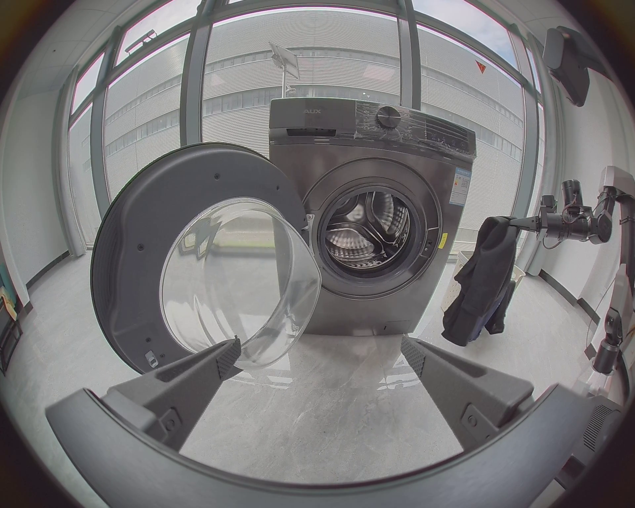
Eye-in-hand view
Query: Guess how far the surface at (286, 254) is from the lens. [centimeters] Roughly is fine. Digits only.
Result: 34
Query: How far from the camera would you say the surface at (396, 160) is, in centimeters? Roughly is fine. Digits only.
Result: 39
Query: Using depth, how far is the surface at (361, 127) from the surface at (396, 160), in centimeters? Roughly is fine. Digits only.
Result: 12
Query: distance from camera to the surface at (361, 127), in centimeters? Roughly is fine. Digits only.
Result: 35
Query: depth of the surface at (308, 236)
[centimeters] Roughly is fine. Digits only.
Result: 46
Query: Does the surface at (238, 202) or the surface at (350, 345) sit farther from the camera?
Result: surface at (350, 345)
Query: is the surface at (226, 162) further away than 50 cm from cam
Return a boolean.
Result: False
